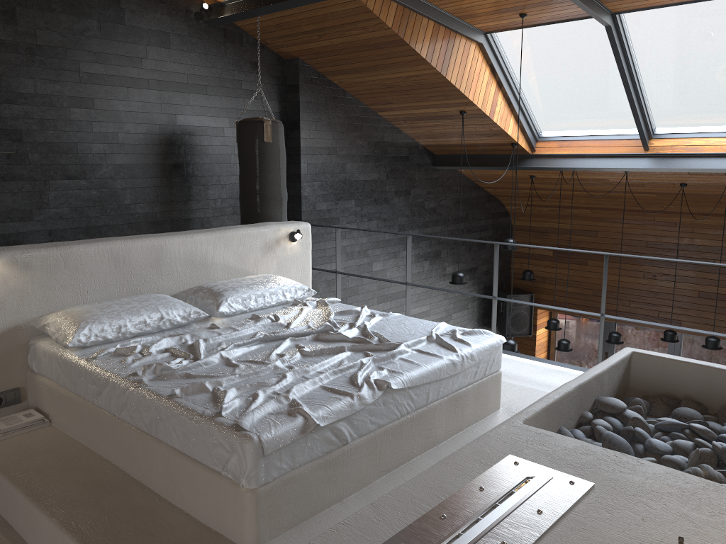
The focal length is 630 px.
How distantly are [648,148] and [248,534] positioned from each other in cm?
599

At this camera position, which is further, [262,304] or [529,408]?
[262,304]

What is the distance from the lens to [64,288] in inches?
142

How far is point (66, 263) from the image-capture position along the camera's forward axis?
359cm

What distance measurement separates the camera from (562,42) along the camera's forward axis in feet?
20.4

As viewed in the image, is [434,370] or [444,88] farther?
[444,88]

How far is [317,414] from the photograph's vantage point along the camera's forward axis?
2.44 metres

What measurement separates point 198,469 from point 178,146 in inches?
156

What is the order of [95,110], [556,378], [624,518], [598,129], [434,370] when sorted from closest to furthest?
1. [624,518]
2. [434,370]
3. [556,378]
4. [95,110]
5. [598,129]

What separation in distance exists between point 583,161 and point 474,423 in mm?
4679

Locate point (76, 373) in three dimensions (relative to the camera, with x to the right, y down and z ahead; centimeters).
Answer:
(-141, 51, 310)

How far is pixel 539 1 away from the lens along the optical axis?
214 inches

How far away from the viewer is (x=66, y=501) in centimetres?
259

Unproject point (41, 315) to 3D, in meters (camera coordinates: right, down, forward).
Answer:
(-1.80, 0.25, 3.53)

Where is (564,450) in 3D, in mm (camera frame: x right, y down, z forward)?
(710, 635, 2214)

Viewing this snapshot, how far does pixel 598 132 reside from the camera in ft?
23.1

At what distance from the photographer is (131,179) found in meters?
5.41

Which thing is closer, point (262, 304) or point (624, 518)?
point (624, 518)

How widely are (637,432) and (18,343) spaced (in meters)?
3.19

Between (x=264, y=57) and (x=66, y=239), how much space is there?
8.90ft

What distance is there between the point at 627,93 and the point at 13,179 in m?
5.47

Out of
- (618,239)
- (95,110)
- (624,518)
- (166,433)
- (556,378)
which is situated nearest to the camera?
(624,518)

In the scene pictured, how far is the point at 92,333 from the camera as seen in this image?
3.26 metres
